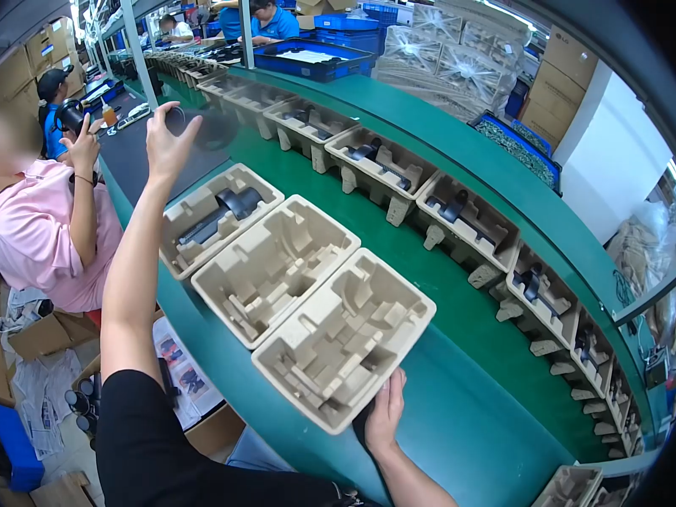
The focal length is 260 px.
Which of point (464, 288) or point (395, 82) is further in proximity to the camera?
point (395, 82)

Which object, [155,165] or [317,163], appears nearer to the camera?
[155,165]

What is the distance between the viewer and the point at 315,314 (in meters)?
0.323

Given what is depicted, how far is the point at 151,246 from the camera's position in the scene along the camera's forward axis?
0.266m

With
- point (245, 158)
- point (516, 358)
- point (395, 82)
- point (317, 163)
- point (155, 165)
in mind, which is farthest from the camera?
point (395, 82)

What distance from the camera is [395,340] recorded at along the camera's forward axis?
0.324m

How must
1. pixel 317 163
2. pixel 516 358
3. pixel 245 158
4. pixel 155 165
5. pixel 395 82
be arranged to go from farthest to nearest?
pixel 395 82 → pixel 245 158 → pixel 317 163 → pixel 516 358 → pixel 155 165

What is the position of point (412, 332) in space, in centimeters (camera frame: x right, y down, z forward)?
(10.0, 10.3, 32.4)

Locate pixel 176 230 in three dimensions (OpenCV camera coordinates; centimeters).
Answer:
(-30.8, -4.7, 42.7)

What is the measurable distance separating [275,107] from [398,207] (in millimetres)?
425

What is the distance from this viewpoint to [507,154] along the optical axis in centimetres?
78.8

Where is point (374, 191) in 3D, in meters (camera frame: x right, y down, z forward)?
(0.083, -0.138, 0.570)

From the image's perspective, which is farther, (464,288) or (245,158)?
(245,158)

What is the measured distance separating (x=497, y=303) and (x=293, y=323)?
440 mm

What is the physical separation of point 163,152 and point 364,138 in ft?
1.501

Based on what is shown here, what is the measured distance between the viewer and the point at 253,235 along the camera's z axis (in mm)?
376

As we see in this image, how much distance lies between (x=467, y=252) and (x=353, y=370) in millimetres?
340

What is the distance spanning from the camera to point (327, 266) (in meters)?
0.361

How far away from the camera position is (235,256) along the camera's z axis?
359 millimetres

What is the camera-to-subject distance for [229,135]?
70.1cm

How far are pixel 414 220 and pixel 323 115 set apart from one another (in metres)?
0.356

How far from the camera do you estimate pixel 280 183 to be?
0.641 meters

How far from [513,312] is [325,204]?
1.555 feet
